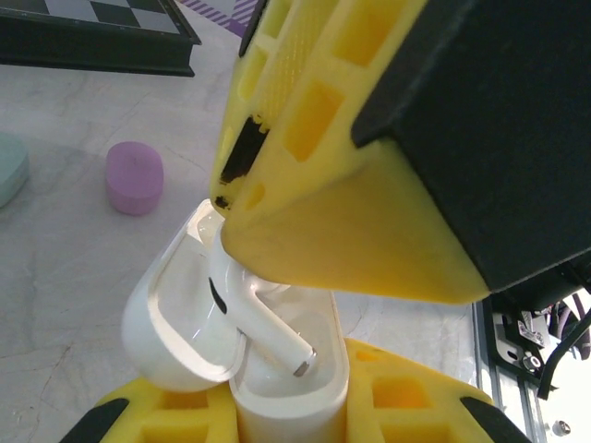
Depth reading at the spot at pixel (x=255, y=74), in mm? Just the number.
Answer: 75
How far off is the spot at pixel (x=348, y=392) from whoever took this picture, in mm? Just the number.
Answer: 62
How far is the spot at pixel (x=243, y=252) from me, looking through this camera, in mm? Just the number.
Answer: 58
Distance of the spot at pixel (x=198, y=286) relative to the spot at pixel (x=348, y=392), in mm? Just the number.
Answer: 33
